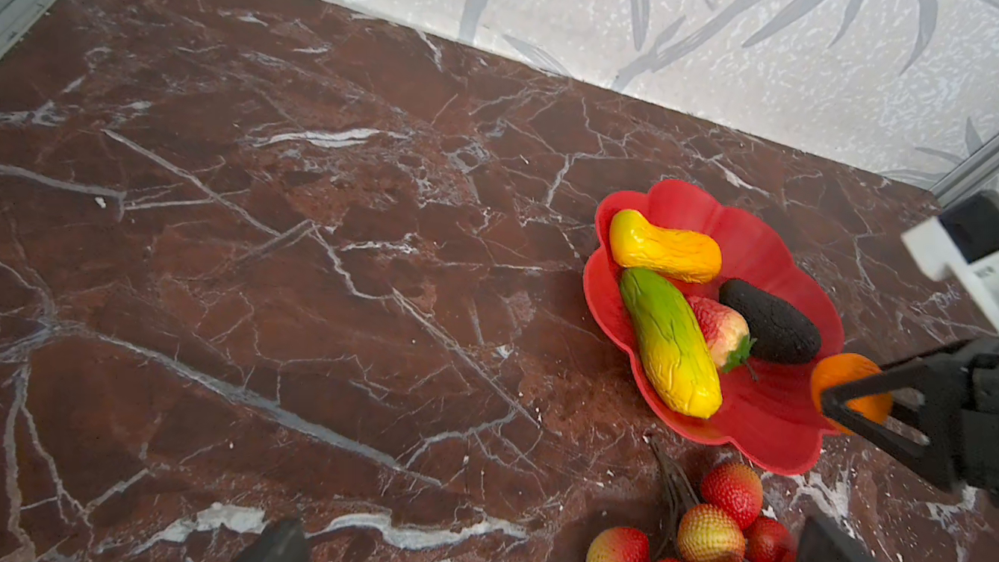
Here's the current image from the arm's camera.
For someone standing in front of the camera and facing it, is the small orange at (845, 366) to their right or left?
left
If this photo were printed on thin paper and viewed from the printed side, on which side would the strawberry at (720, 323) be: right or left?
right
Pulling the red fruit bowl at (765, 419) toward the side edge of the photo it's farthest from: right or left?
left
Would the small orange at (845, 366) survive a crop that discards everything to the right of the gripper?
no
